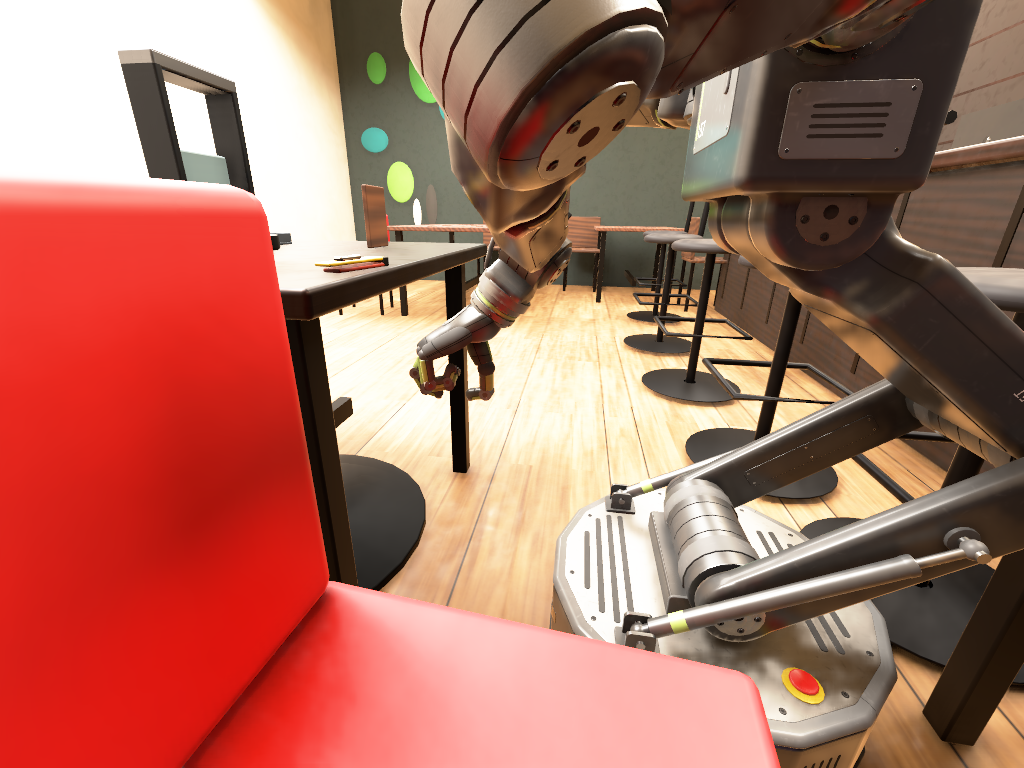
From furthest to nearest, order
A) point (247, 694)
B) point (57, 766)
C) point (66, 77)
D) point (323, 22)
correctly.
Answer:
point (323, 22) > point (66, 77) > point (247, 694) > point (57, 766)

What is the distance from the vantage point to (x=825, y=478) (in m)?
1.434

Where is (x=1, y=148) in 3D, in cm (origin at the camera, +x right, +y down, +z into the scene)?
(-268.7, -123.9, 229.9)

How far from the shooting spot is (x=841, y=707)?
1.783ft

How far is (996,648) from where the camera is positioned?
0.654 meters

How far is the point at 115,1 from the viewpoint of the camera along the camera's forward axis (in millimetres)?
2794

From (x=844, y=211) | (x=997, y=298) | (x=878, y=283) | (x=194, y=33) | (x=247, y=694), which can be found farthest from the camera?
(x=194, y=33)

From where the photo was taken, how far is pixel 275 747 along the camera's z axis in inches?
11.47

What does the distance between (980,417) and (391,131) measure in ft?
20.287

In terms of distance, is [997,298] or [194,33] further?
[194,33]

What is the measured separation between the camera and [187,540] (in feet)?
0.846

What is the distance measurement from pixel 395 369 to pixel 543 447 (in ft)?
3.870

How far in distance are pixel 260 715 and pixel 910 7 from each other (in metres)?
0.658

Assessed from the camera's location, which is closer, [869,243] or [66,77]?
[869,243]

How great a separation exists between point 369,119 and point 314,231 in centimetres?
164.4

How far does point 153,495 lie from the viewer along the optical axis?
0.235 meters

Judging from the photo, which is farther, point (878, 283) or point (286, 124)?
point (286, 124)

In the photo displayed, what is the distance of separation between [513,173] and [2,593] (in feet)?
0.901

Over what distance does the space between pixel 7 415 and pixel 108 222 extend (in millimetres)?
93

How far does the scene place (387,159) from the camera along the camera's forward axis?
553.0 cm

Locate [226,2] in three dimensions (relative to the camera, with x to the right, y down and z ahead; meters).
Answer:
(-2.370, -3.167, 3.626)

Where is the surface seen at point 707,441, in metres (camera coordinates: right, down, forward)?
(0.743, 0.219, 1.660)

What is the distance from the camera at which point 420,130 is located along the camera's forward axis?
535.4cm
